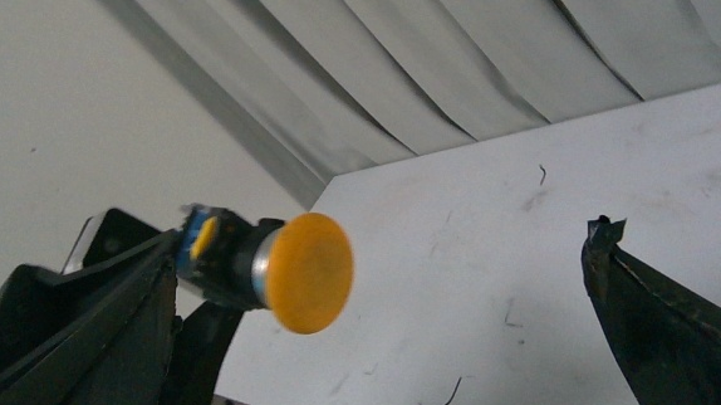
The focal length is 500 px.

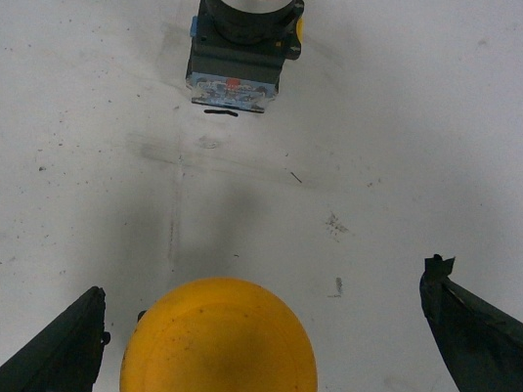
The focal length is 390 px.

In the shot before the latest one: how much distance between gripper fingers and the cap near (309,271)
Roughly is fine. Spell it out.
seven centimetres
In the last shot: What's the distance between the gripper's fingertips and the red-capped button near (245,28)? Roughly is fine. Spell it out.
eight centimetres
